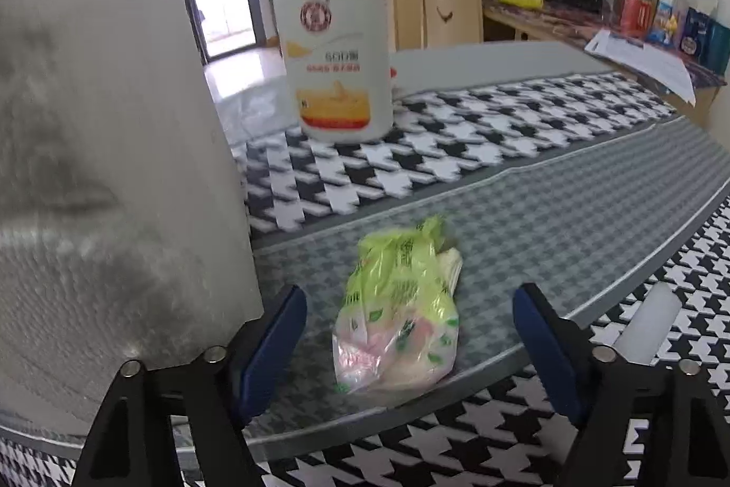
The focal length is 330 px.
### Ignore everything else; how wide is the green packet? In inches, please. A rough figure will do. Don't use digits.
two inches

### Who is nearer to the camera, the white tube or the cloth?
the white tube

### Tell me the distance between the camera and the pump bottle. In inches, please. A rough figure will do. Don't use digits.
eight inches

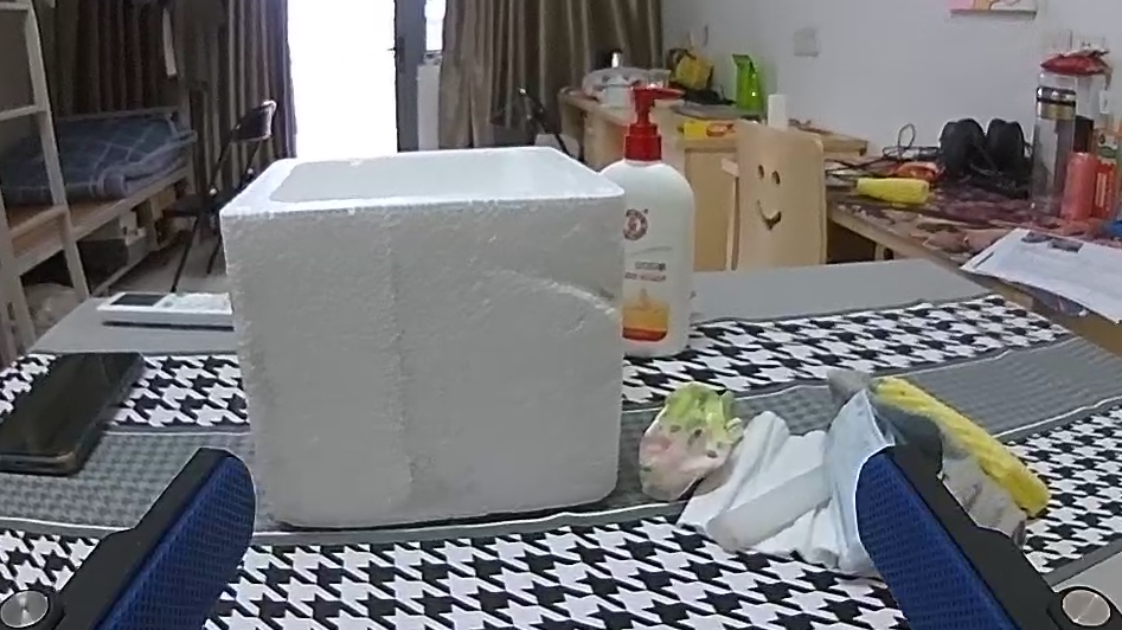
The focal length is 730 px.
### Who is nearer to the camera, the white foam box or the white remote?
the white foam box

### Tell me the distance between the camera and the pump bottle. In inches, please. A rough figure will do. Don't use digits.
twenty inches

